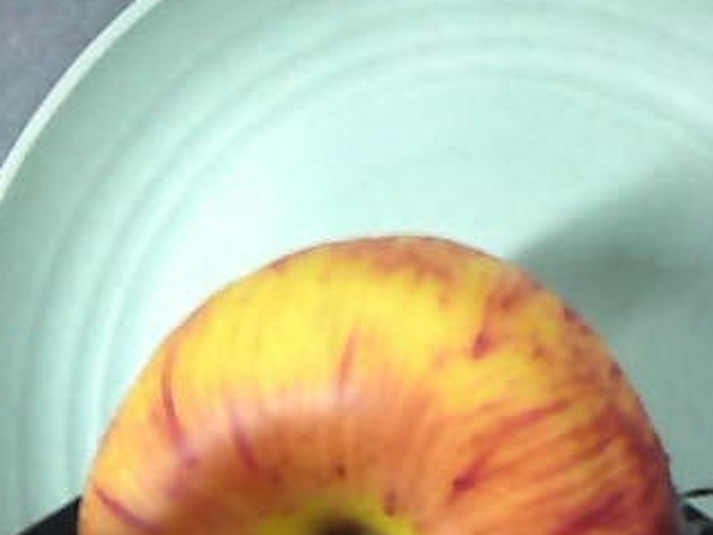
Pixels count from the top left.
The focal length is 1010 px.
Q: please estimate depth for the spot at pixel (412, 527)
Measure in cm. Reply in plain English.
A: Around 10.0 cm.
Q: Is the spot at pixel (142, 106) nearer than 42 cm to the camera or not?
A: Yes.
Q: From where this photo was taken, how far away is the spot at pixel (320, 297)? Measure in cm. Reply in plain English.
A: About 10.6 cm from the camera.
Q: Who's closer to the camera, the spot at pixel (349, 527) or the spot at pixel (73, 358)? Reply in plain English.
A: The nearer one is the spot at pixel (349, 527).
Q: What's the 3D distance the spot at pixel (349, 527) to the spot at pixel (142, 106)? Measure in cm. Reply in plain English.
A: approx 11.9 cm
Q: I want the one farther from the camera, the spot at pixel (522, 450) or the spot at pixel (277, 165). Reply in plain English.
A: the spot at pixel (277, 165)
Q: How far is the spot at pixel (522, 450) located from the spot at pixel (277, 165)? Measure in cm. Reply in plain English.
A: That's roughly 11.8 cm.
